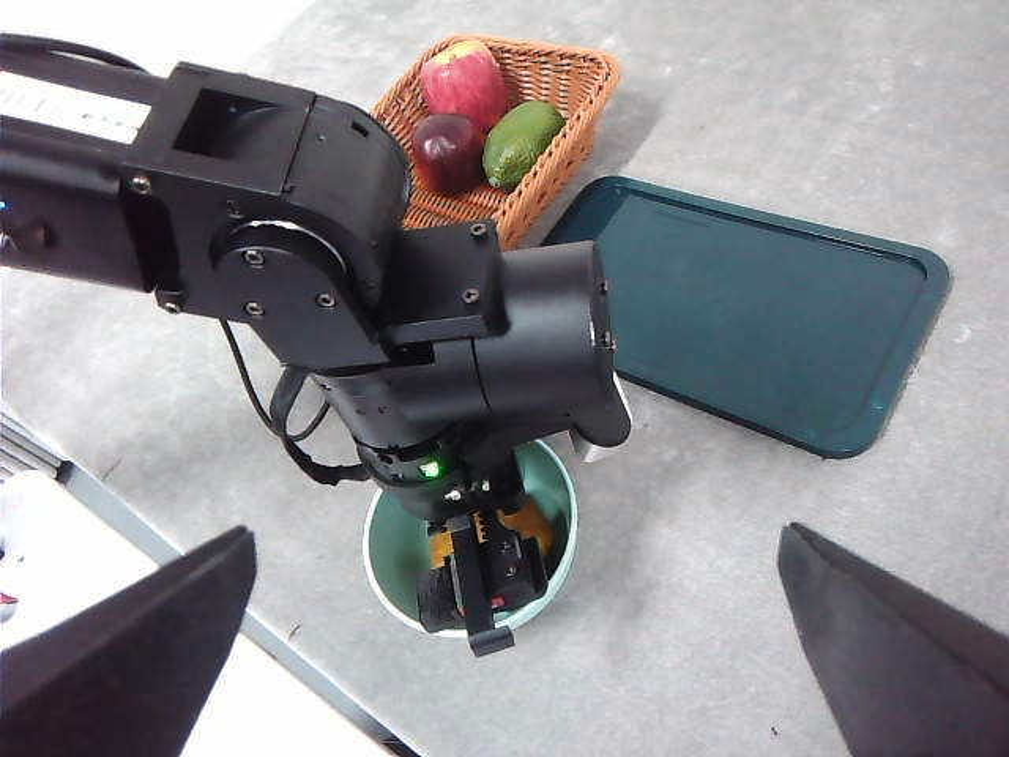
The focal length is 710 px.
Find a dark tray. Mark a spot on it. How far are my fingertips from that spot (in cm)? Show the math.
Where the fingertips would meet: pixel (523, 547), depth: about 12.3 cm
Dark tray: pixel (779, 324), depth: about 45.9 cm
Ahead = object depth - fingertip depth = 45.9 - 12.3 = 33.6 cm
Right of the fingertips: about 16.8 cm
Down from the fingertips: about -6.3 cm
Distance = sqrt(ahead^2 + right^2 + down^2) = sqrt(33.6^2 + 16.8^2 + (-6.3)^2) = 38.1 cm
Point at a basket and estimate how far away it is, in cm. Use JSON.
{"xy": [569, 78], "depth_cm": 58.3}
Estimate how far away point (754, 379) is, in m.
0.442
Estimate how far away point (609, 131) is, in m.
0.609
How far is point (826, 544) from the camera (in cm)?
11.1
